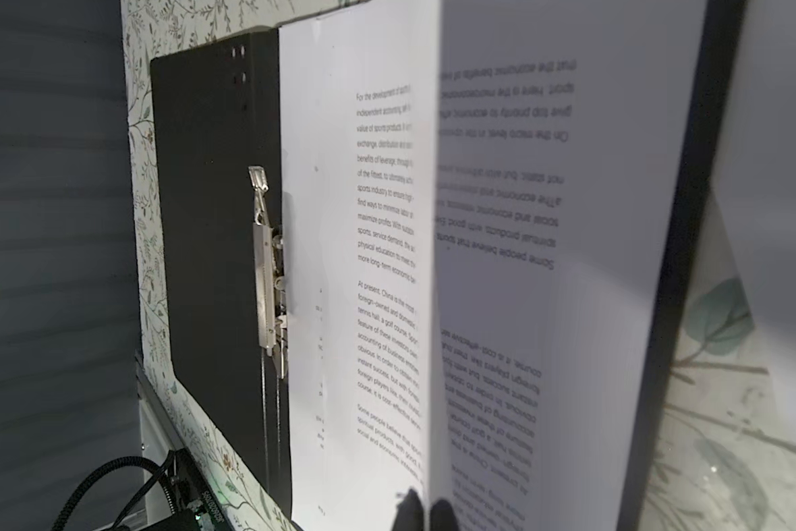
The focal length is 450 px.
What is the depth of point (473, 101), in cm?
16.4
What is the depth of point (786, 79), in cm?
10.3
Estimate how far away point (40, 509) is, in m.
0.643
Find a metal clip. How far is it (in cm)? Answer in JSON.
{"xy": [269, 254], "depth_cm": 25.6}
